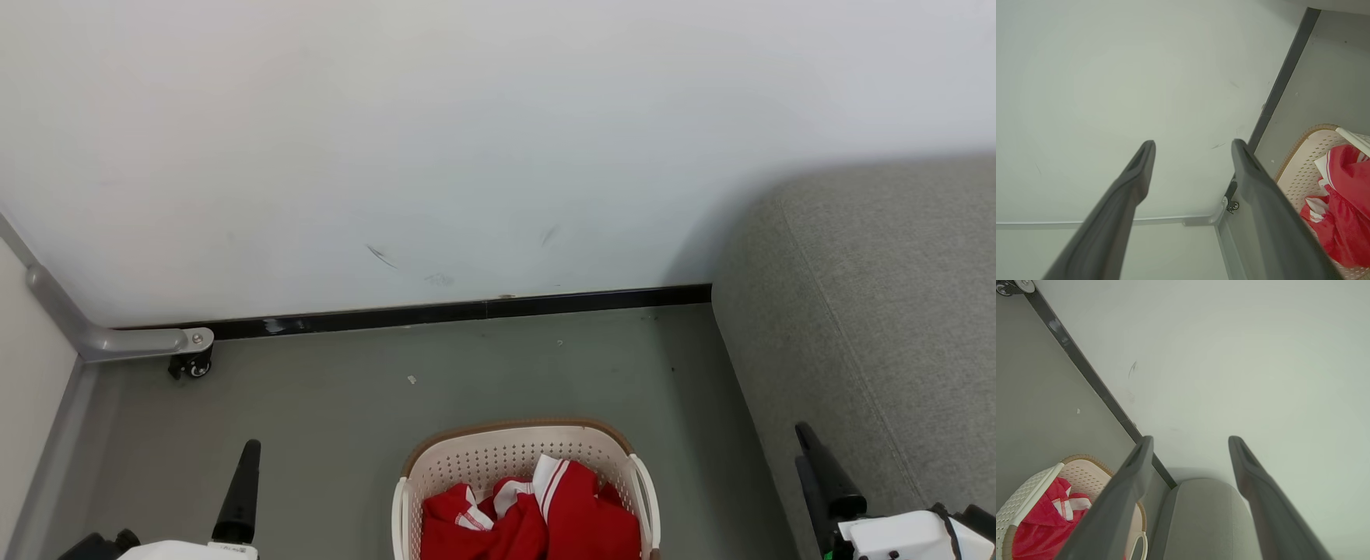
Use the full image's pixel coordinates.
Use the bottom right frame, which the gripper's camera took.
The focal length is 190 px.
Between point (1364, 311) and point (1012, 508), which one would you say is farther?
point (1364, 311)

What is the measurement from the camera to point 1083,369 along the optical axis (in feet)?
2.087

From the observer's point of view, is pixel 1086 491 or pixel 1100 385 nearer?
pixel 1086 491

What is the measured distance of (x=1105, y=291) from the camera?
48.6 centimetres

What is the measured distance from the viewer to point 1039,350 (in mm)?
534

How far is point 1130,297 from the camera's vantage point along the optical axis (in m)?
0.482

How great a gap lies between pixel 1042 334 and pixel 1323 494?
115.0 centimetres

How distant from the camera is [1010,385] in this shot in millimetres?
449

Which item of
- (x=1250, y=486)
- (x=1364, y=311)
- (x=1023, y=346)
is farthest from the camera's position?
(x=1023, y=346)

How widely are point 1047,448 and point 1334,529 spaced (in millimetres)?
1252

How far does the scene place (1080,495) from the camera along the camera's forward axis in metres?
0.466

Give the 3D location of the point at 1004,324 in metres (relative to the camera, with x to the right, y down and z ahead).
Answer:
(-0.437, -0.234, 0.463)

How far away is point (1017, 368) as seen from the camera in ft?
1.543

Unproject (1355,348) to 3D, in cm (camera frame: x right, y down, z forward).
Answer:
(43.6, -18.3, 44.0)

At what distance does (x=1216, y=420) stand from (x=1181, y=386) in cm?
16.7

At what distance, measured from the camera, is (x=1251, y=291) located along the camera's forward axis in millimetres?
421

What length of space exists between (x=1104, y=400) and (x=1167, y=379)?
25.7 cm
